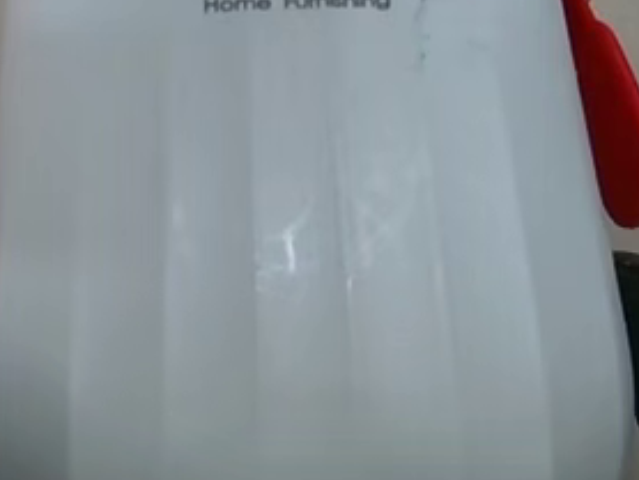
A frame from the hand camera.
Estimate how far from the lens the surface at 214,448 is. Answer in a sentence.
The surface at 214,448 lies at roughly 7.2 centimeters from the camera.

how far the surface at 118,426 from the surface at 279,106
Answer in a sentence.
Measured in 3D, the distance from the surface at 118,426 to the surface at 279,106 is 3.3 centimeters.

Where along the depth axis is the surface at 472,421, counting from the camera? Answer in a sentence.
Measured from the camera, the surface at 472,421 is 7.5 centimeters away.

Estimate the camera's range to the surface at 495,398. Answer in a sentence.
From where the picture was taken, the surface at 495,398 is about 7.6 centimeters away.

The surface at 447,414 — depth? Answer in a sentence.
The z-distance from the camera to the surface at 447,414 is 7.5 centimeters.

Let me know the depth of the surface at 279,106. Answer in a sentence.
From where the picture was taken, the surface at 279,106 is about 8.5 centimeters away.

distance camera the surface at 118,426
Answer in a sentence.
The depth at the surface at 118,426 is 7.3 centimeters.

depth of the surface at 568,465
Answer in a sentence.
The surface at 568,465 is at a depth of 7.6 centimeters.

